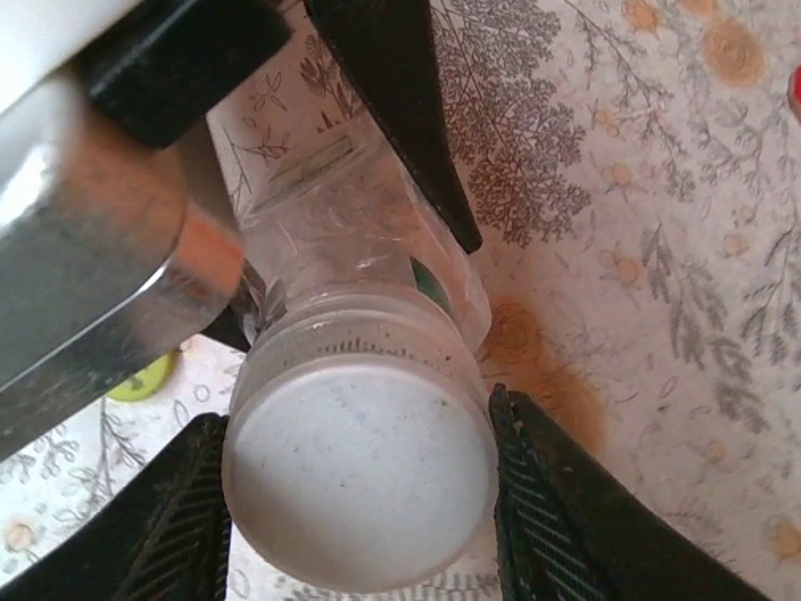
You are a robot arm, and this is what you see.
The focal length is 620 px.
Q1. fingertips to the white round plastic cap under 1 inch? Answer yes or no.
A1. yes

